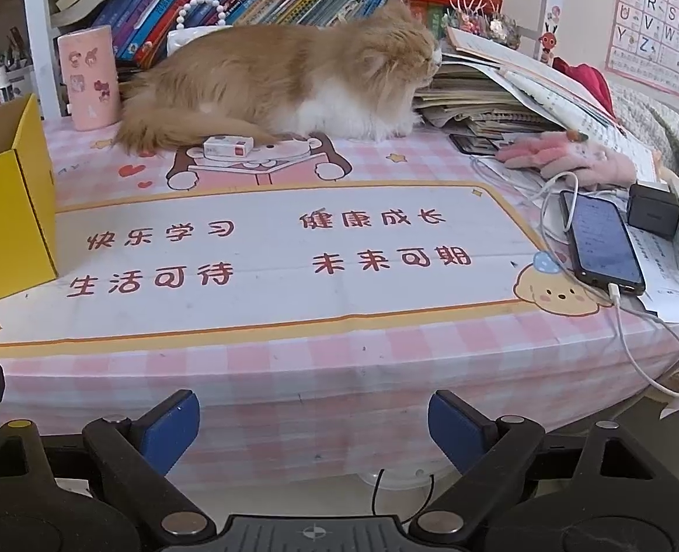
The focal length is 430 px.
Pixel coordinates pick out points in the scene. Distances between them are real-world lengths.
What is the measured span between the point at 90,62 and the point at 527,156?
0.63 metres

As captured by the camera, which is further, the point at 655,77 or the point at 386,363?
the point at 655,77

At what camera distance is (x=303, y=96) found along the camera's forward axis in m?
0.55

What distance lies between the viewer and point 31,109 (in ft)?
1.09

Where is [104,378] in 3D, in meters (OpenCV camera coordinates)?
(-0.147, 0.064, 0.241)

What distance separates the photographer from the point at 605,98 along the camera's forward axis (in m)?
0.72

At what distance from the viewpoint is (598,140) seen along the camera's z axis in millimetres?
499

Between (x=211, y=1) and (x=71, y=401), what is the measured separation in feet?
2.28

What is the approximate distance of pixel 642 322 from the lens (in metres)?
0.32

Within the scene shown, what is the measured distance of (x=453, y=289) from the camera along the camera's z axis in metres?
0.33

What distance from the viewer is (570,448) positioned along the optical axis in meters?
0.08

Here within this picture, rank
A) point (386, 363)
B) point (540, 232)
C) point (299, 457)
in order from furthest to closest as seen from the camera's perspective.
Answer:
point (540, 232), point (299, 457), point (386, 363)

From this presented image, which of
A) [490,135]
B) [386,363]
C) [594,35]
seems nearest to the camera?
[386,363]

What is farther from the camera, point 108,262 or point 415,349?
point 108,262

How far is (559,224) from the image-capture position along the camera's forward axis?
1.391 ft

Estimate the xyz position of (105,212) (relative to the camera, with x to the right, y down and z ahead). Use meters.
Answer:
(-0.230, -0.065, 0.386)

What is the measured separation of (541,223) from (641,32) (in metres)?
1.16

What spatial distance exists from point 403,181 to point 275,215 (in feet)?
0.52

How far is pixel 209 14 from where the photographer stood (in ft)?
2.14

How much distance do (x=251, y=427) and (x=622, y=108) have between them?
1.12m

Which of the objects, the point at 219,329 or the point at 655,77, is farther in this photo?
the point at 655,77

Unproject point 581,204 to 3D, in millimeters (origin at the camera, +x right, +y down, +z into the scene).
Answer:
(275, -82, 434)

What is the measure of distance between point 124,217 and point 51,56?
1.601ft
